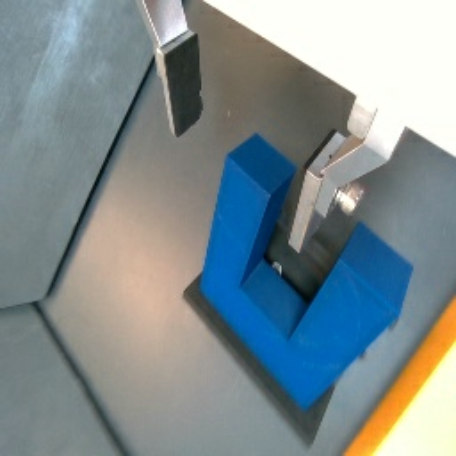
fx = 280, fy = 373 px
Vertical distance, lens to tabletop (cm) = 23
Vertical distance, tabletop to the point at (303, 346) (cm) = 6
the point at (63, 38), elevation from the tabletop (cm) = 6
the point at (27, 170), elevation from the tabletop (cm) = 5
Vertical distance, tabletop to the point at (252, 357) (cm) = 3
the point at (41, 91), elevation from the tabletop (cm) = 6
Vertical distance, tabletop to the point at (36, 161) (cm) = 4
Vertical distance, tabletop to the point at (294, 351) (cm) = 5
